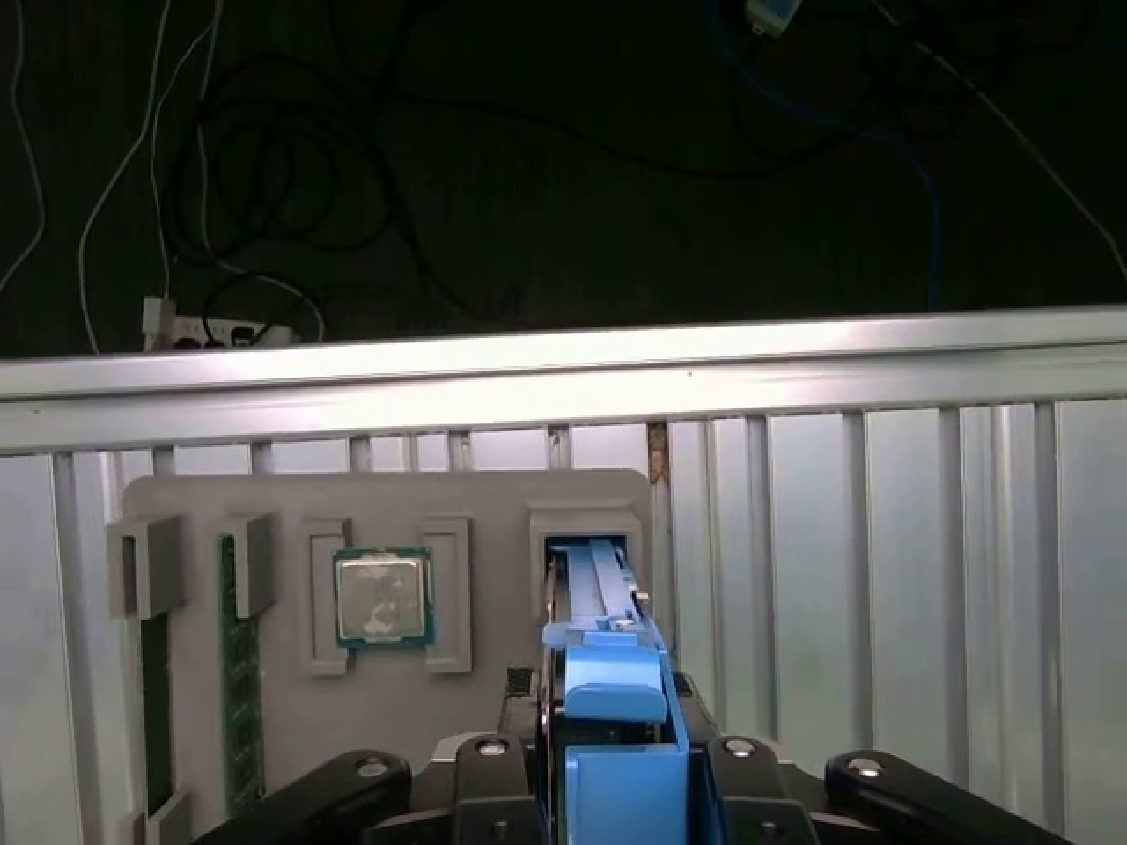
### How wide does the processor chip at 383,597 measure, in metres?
0.036

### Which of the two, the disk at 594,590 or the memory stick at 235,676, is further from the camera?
memory stick

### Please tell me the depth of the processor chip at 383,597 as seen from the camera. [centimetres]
26.2

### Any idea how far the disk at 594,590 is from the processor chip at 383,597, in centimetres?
11.4

